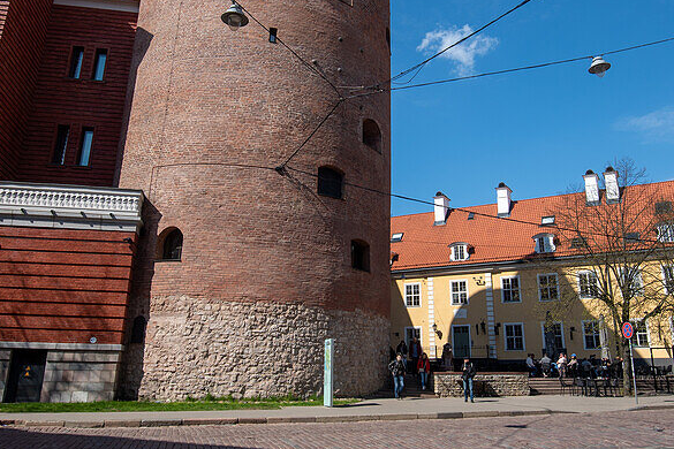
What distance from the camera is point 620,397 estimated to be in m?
21.1

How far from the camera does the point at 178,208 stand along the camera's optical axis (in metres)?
18.3

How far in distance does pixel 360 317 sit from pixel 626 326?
871 cm

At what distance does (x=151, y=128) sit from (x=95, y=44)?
19.0ft

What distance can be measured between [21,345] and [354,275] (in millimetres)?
9613

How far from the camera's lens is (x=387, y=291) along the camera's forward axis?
22.0 meters

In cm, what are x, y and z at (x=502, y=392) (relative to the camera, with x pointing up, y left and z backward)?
(-605, -611, -2232)

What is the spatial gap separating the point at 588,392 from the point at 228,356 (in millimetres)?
13457

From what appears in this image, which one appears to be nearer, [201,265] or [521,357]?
[201,265]

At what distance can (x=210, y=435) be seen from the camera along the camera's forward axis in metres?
11.1

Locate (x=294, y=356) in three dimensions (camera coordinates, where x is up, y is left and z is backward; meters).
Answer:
(-3.76, 1.19, -17.94)

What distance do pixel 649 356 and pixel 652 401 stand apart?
1420 centimetres

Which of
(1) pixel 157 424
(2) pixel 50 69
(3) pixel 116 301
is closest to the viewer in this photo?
(1) pixel 157 424

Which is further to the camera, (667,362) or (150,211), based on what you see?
(667,362)

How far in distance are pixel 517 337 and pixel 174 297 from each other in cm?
2400

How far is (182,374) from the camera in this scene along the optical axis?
17281 mm

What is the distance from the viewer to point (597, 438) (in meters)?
10.3

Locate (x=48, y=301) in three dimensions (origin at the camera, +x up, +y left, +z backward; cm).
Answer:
(-203, 788, -1721)

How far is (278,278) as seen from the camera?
59.3 feet

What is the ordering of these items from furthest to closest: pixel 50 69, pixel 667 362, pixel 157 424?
1. pixel 667 362
2. pixel 50 69
3. pixel 157 424

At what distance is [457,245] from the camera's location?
39505 millimetres

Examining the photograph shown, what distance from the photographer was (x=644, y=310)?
3176 centimetres

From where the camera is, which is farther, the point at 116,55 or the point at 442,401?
the point at 116,55
